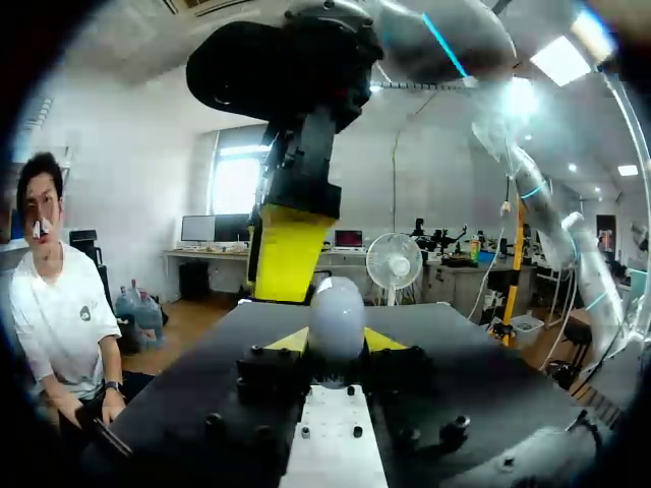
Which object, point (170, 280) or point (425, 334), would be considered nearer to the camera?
point (425, 334)

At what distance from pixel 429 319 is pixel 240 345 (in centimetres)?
48.0

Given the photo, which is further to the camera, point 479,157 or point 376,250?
point 479,157

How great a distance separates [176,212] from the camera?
7.664ft

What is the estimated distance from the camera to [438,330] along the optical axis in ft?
1.50

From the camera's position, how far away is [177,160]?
2.18 meters

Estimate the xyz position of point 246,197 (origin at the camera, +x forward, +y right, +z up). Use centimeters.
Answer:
(285.6, -128.0, 73.9)

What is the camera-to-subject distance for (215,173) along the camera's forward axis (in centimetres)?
279.3

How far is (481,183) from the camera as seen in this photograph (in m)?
2.65

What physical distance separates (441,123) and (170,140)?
3887 millimetres

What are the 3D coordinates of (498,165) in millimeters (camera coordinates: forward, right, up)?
(2558, 2697, 1377)

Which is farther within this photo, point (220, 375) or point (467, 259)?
point (467, 259)

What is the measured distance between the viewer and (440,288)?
4.958ft

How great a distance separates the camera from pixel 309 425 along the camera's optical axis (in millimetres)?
192

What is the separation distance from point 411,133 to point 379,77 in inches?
45.56

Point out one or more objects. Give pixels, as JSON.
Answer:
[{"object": "case", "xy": [336, 318]}]

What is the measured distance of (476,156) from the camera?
2.61 m

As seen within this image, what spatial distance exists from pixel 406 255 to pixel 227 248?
1948 millimetres
